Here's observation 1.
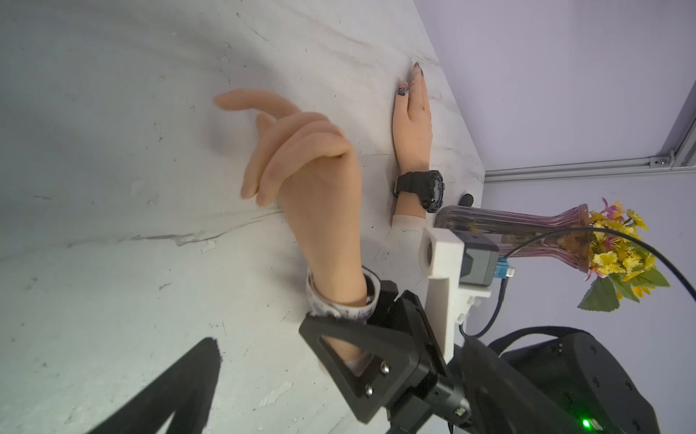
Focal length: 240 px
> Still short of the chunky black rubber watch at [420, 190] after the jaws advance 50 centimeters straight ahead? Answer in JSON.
{"answer": false}
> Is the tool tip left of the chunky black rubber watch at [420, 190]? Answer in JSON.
{"answer": true}
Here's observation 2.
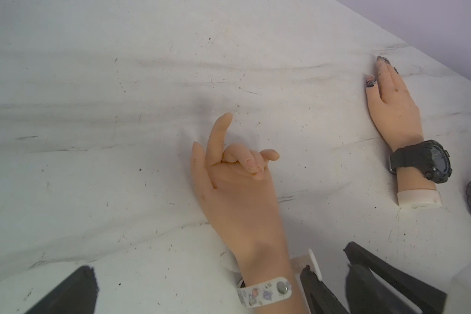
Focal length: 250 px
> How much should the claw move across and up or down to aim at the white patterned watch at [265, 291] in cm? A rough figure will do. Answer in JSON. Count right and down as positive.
{"right_cm": 4, "down_cm": 12}
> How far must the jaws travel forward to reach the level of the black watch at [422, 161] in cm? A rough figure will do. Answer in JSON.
{"answer_cm": 22}
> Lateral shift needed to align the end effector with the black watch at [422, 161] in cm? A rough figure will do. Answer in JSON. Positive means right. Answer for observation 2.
{"right_cm": 27}
